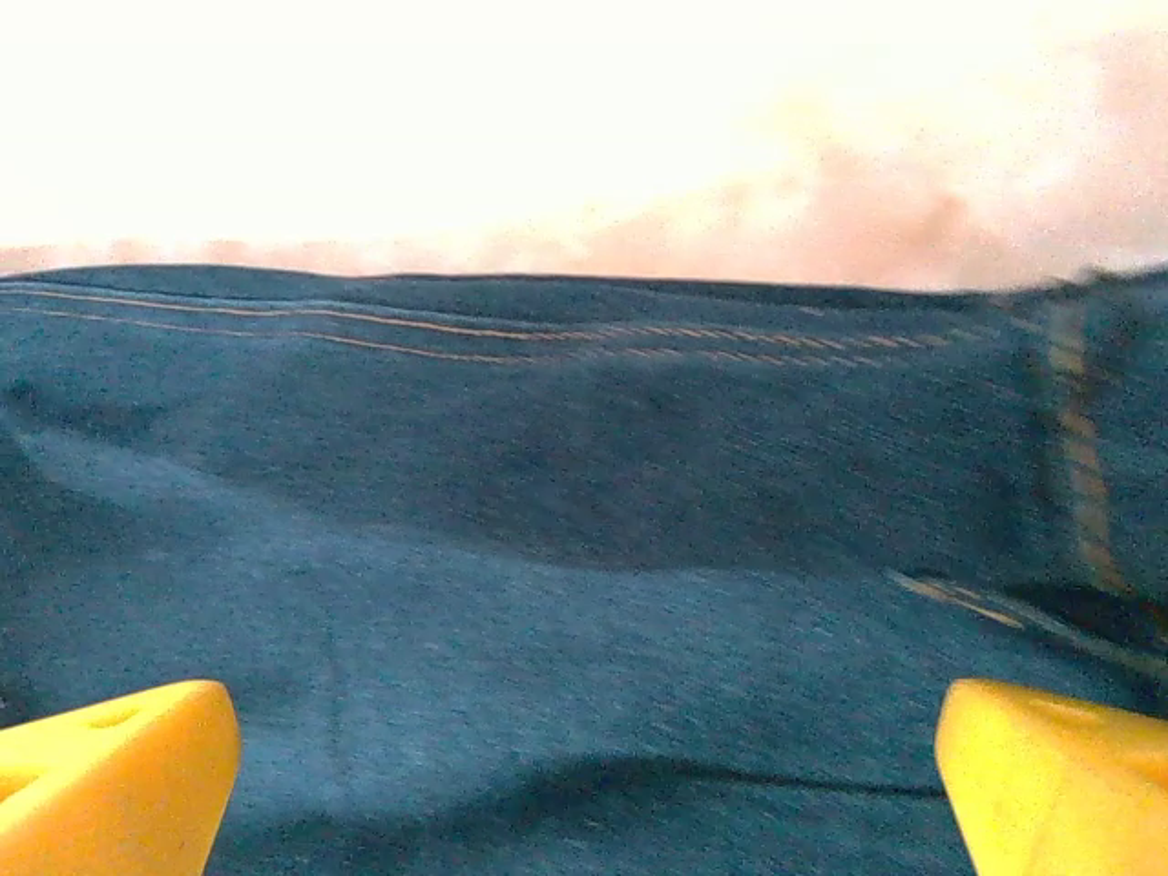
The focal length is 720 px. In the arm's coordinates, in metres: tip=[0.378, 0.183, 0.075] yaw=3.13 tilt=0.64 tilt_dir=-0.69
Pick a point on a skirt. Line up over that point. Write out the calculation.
Skirt: at (548, 548)
Going straight down, the gripper lands at: (731, 607)
Gap right in the image ≈ -0.044 m
Gap up in the image ≈ 0.007 m
Image right, in the arm's axes = (cos(yaw), sin(yaw)) = (cos(3.13), sin(3.13)) = (-1.000, 0.012)
Image up, in the arm's axes = (-sin(yaw), cos(yaw)) = (-0.012, -1.000)
Move = gap right × image right + gap up × image up = -0.044 × (-1.000, 0.012) + 0.007 × (-0.012, -1.000) = (0.044, -0.008) m
Goal = tip + move = (0.378, 0.183) + (0.044, -0.008) = (0.422, 0.175) m
Distance to move = √(0.044² + (-0.008)²) = 0.045 m
Lined up already (within 0.02 m)? 0.045 ≥ 0.02, so no
